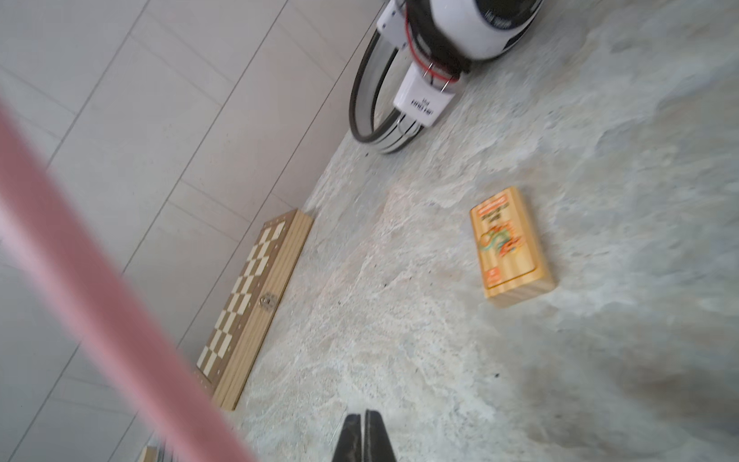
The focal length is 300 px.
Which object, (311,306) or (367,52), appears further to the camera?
(367,52)

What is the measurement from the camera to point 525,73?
243mm

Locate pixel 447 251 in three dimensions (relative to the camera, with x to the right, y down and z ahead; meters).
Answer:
(0.052, 0.015, 0.208)

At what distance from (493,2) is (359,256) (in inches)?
8.21

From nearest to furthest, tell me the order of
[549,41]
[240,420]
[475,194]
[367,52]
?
[475,194]
[549,41]
[240,420]
[367,52]

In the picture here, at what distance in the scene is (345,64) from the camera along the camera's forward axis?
1.820 feet

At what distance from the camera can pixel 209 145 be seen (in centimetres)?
48.1

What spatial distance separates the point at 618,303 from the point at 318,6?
1.867 feet

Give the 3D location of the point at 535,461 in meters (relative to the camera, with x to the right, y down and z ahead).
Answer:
(0.066, 0.085, 0.115)

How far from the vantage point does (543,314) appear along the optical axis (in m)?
0.14

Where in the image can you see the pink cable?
(67, 250)

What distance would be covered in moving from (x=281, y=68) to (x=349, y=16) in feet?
0.48

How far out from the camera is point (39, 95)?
39.1cm

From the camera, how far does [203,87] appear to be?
0.47 m

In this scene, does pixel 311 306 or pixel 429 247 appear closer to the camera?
pixel 429 247

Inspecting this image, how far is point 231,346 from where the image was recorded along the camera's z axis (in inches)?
13.45

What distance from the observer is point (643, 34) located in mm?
183

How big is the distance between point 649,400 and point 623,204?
7.9 cm
